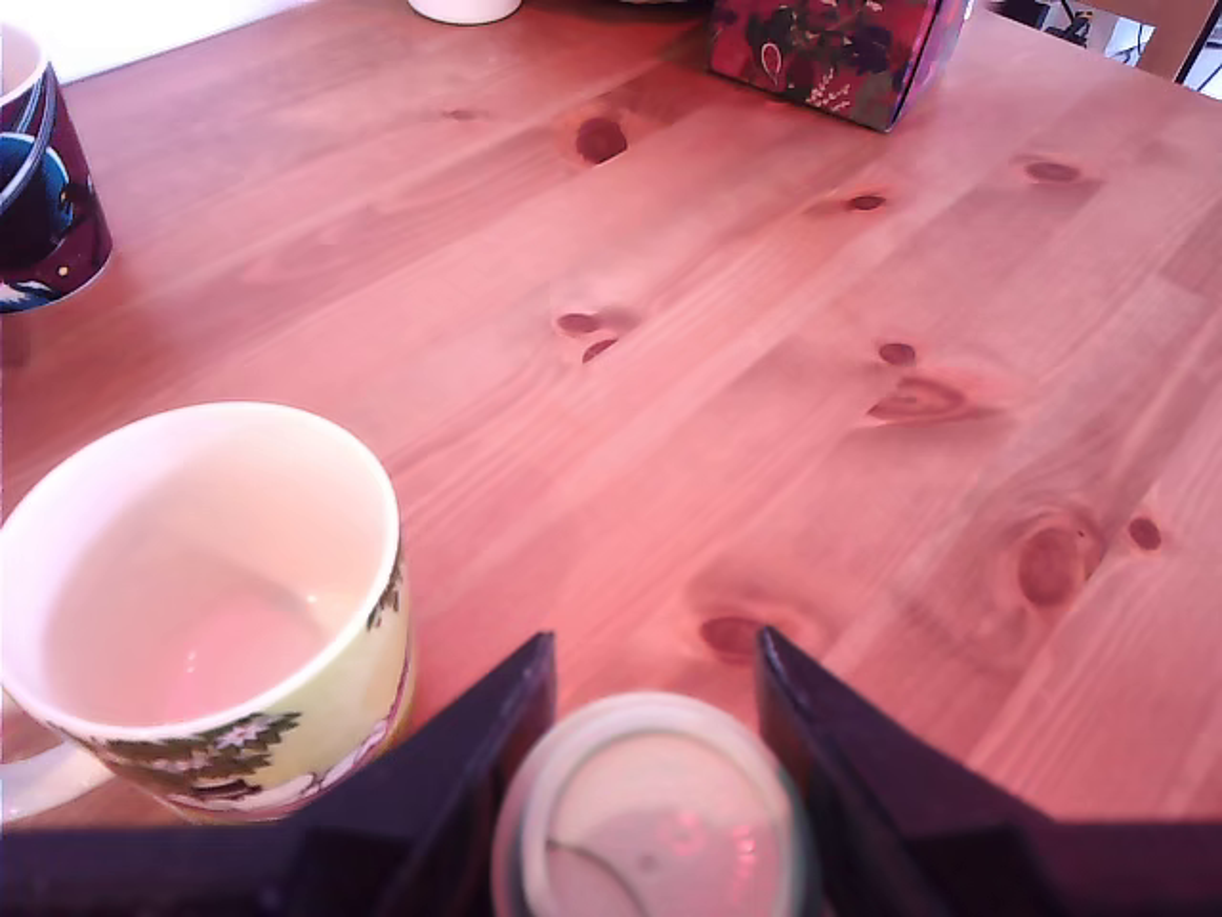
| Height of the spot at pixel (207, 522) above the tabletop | 5.0 centimeters |
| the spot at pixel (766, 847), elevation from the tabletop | 14.3 centimeters |
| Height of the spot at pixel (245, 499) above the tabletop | 5.5 centimeters |
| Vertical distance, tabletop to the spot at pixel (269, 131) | 0.0 centimeters |
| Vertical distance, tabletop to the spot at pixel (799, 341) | 0.0 centimeters |
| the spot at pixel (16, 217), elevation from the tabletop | 4.2 centimeters |
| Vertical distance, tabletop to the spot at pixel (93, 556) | 6.2 centimeters |
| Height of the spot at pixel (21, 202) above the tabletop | 4.6 centimeters |
